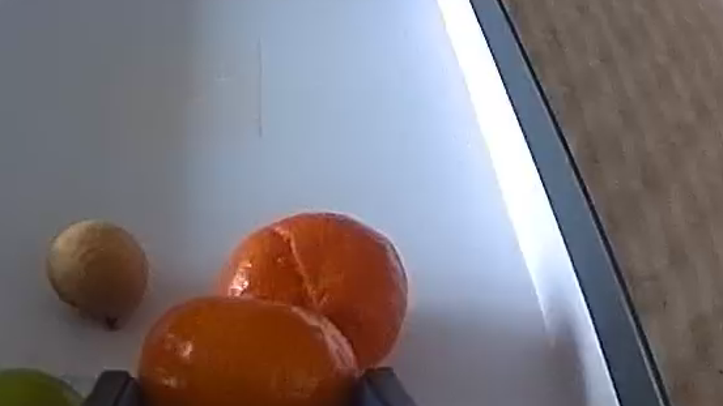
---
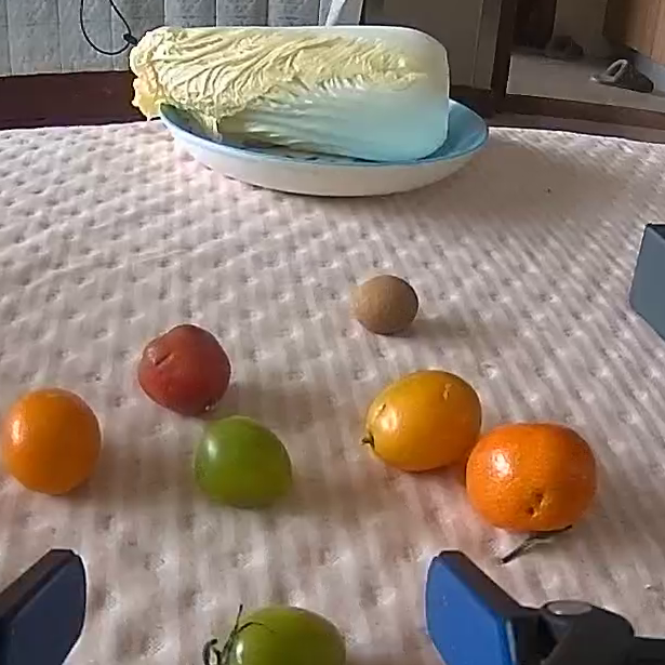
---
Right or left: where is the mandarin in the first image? left
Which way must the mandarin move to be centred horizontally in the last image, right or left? left
